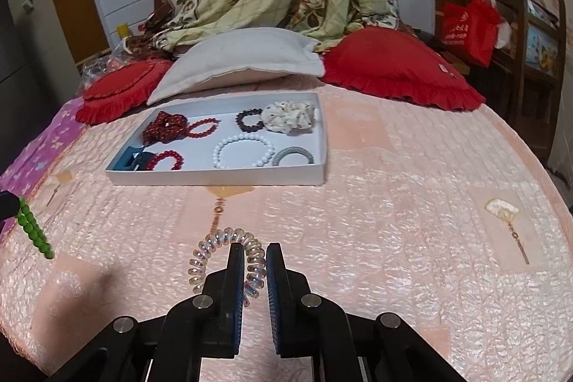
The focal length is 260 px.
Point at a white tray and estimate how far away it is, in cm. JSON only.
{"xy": [197, 171], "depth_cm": 32.4}
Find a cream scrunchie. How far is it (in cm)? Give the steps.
Location: (282, 116)
Opposite edges: (260, 115), (313, 120)
Apparent span = √((313 - 260)² + (120 - 115)²) = 53 px
Physical span ≈ 8.4 cm
Distance from the camera = focal length × physical span / apparent span = 260 × 8.4 / 53 = 41.2 cm
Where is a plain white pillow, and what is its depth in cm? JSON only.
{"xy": [252, 54], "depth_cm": 49.9}
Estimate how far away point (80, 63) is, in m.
1.247
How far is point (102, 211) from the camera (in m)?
0.350
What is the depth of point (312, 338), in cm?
6.6
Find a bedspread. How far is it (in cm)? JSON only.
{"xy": [400, 231], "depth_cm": 23.7}
